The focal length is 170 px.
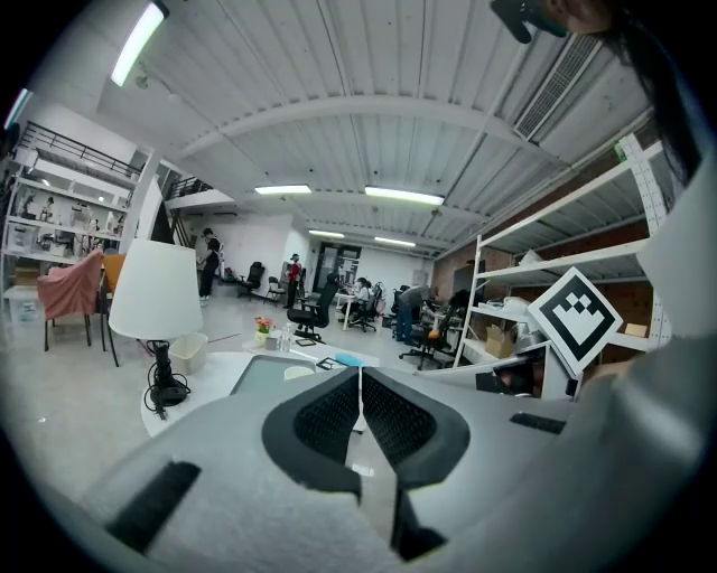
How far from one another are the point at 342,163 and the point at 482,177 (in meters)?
2.175

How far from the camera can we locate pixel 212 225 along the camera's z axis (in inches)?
185.98

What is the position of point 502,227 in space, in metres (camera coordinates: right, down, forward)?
(2.522, -1.023, 2.381)

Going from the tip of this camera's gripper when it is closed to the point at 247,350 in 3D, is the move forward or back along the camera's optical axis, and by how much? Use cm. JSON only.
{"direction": "forward", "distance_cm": 92.4}

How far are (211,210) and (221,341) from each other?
229.98 inches

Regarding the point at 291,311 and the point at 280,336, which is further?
the point at 291,311

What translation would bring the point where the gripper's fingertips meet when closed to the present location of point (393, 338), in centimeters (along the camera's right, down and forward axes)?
(75.7, 112.4, 351.3)

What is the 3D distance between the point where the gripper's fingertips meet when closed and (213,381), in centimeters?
54.8

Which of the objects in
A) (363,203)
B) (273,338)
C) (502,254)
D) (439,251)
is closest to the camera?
(273,338)

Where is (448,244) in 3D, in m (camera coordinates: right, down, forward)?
(2.781, -1.282, 4.848)

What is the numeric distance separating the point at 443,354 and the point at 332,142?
395.3 centimetres

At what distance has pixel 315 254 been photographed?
5287 millimetres

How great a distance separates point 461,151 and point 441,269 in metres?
3.920

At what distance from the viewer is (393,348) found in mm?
3003

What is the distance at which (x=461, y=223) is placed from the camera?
3491 millimetres

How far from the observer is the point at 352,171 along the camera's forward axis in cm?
258.3

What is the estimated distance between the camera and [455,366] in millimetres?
1983

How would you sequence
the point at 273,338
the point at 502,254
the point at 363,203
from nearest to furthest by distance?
the point at 273,338, the point at 502,254, the point at 363,203

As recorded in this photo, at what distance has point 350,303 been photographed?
11.629ft

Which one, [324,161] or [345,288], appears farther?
[345,288]

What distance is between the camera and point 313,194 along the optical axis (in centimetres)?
346.3

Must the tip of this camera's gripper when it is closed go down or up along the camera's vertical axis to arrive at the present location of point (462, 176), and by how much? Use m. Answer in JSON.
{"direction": "up", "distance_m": 1.698}

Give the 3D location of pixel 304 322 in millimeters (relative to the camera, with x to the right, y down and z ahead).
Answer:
(-737, 501, 2181)

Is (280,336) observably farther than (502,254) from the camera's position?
No

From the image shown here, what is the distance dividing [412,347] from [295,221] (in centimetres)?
481.2

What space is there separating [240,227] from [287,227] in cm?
172.0

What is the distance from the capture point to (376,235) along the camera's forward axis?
16.700 ft
